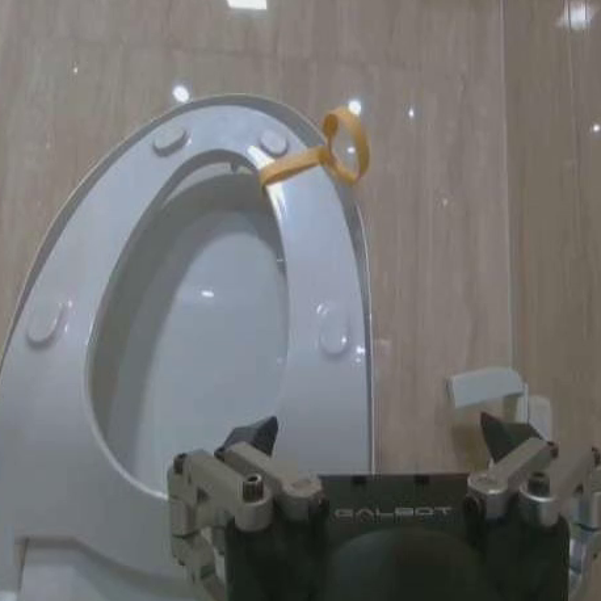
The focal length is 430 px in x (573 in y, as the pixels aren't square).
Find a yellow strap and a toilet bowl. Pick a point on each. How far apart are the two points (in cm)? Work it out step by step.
Yellow strap: at (322, 155), depth ≈ 52.1 cm
Toilet bowl: at (193, 306), depth ≈ 52.8 cm
Gap in the image plane ≈ 21.3 cm
Depth gap = 52.8 - 52.1 = 0.7 cm
Straight-line distance = √(gap in the image plane² + depth gap²) = √(21.3² + 0.7²) = 21.3 cm
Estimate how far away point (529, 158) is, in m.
0.763
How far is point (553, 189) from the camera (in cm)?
66.8
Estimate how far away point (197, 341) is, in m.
0.516
